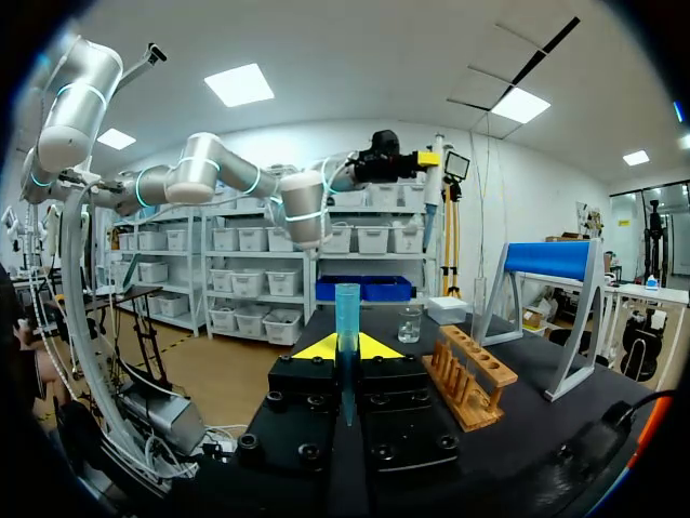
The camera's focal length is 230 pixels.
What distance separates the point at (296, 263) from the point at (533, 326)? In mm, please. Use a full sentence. Going straight from the point at (296, 263) to the point at (533, 326) covers 2629 mm.
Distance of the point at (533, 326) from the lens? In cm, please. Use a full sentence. The point at (533, 326) lies at roughly 160.0 cm from the camera.
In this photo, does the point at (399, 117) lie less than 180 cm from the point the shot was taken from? no
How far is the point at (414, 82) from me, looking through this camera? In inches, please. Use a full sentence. The camera is separated from the point at (414, 82) by 66.1 in.
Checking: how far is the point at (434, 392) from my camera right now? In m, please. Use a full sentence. In this image, the depth of the point at (434, 392) is roughly 0.334 m.
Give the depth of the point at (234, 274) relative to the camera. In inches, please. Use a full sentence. The range from the camera to the point at (234, 274) is 77.9 in.
